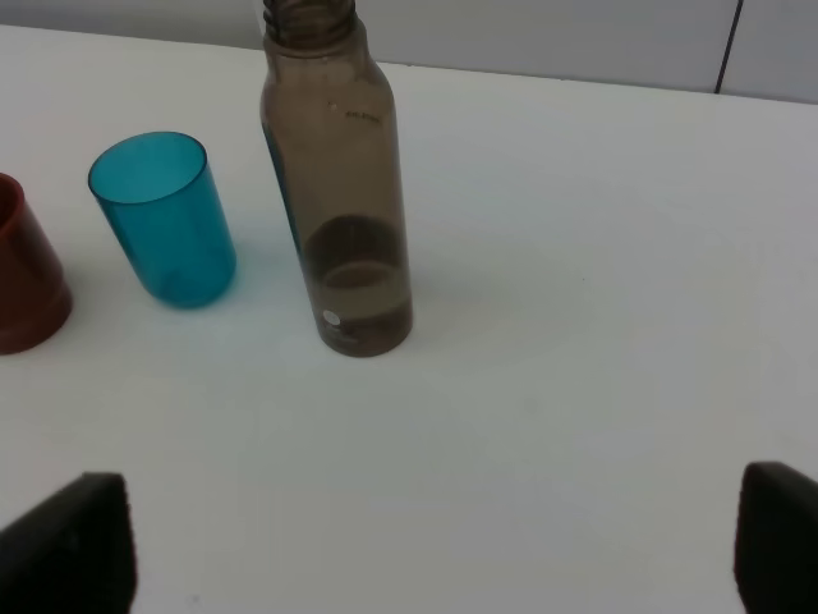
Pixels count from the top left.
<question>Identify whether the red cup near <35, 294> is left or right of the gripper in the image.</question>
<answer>Left</answer>
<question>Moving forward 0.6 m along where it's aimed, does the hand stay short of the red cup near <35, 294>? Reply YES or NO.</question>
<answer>NO</answer>
